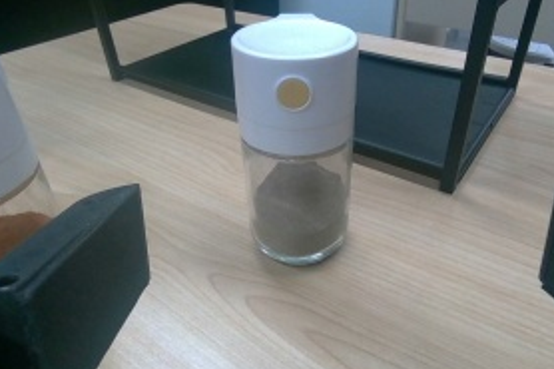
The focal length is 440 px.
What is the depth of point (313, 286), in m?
0.264
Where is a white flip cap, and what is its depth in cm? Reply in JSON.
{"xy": [293, 50], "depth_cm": 20.5}
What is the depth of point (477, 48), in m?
0.260
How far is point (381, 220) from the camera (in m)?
0.316
